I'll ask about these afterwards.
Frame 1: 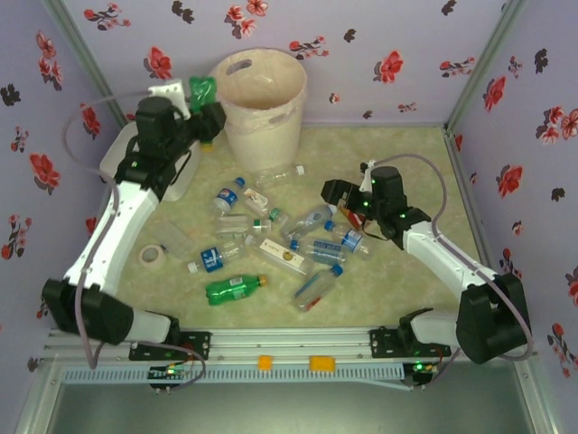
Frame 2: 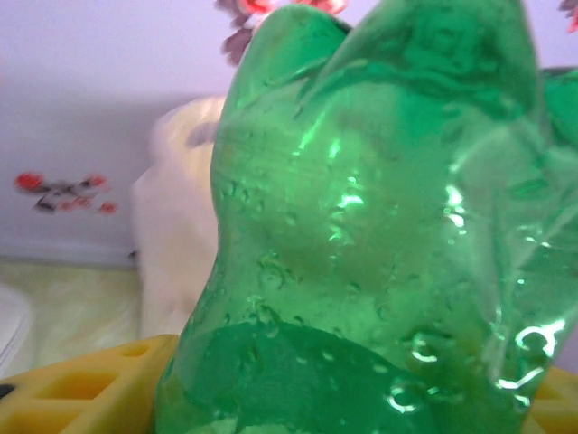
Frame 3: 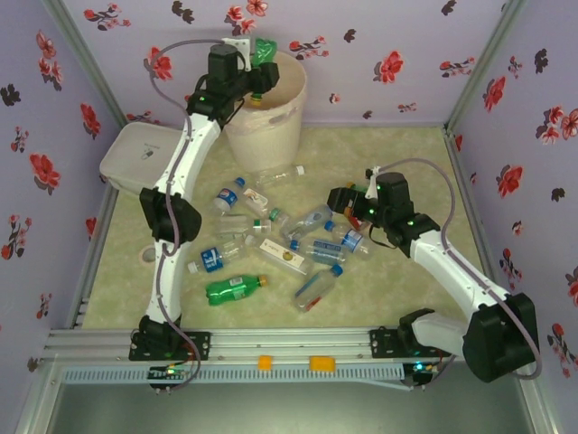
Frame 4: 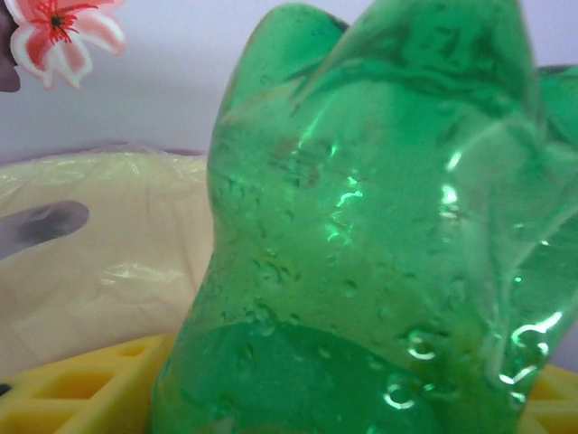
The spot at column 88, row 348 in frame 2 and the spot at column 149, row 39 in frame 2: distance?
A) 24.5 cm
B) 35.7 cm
B
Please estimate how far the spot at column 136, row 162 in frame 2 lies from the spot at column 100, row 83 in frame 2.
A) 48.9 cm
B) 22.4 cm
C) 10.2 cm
C
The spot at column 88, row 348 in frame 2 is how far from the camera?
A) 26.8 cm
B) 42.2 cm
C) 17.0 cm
B
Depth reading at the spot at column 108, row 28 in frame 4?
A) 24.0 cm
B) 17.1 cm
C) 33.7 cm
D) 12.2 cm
B
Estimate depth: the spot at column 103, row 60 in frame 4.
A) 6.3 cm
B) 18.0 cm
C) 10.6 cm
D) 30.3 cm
B
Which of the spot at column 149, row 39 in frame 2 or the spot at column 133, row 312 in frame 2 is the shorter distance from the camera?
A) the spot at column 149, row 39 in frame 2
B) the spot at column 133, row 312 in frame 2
A
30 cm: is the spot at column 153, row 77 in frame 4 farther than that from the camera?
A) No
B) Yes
A
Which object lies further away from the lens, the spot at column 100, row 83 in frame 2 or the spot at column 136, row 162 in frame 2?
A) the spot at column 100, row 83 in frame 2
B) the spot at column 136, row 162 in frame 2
B
